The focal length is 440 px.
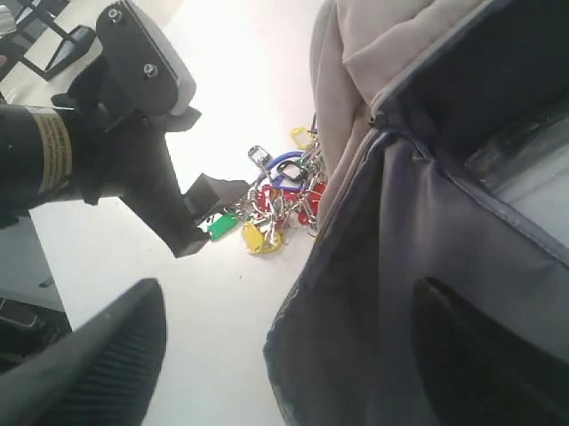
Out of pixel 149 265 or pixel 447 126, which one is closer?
pixel 447 126

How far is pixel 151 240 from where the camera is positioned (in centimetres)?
60.5

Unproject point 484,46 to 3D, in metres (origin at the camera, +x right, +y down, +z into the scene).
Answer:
(0.128, -0.094, 0.282)

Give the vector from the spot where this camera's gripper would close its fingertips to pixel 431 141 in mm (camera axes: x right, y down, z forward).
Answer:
(91, -64, 149)

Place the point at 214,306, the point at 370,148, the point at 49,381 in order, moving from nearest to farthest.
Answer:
the point at 49,381, the point at 370,148, the point at 214,306

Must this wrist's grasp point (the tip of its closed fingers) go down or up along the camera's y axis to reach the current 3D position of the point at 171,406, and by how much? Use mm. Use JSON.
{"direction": "down", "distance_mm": 175}

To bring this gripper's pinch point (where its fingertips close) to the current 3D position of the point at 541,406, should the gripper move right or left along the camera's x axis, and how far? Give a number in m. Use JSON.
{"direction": "right", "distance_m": 0.039}

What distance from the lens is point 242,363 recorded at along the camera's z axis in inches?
16.06

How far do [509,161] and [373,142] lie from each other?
0.10 m

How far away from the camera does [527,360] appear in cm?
7.9

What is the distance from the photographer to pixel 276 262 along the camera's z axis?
1.474 feet

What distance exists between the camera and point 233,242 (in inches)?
19.85

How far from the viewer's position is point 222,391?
15.92 inches

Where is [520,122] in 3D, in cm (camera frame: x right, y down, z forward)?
(16.6, -5.0, 31.1)

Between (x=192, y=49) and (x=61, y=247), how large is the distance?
0.45 metres

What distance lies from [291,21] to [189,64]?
0.25 m

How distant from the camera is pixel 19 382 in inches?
2.71

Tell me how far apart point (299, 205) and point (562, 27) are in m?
0.27

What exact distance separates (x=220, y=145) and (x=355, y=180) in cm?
38.9

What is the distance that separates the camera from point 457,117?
1.010 ft

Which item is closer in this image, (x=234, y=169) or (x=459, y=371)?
(x=459, y=371)

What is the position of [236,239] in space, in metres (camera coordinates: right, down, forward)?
(-0.055, 0.052, 0.505)

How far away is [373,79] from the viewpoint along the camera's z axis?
26.3 cm

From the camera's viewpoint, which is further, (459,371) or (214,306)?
(214,306)

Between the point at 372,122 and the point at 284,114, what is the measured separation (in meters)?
0.32

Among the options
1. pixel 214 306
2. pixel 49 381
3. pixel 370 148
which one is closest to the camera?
pixel 49 381

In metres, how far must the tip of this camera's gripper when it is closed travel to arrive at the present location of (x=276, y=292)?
0.32
